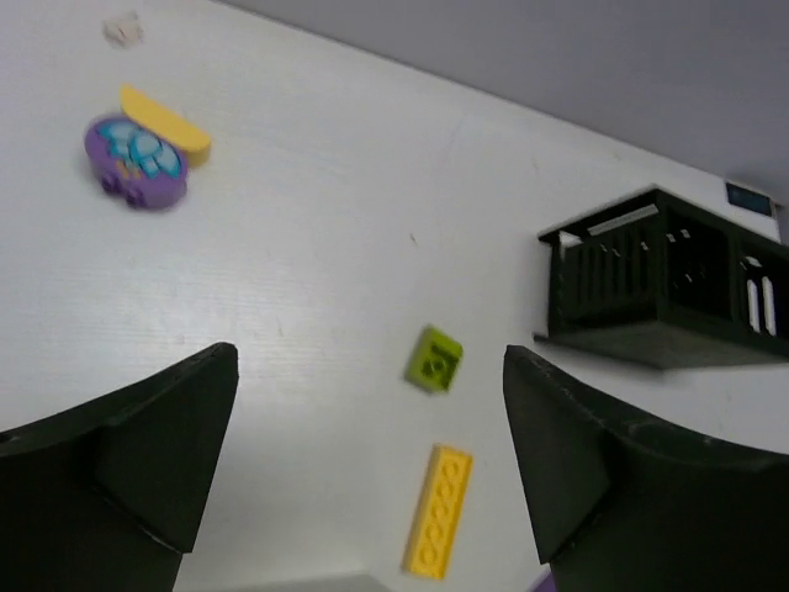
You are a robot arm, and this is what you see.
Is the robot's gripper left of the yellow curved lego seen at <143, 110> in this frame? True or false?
False

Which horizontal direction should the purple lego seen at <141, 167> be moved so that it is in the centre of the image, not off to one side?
Right

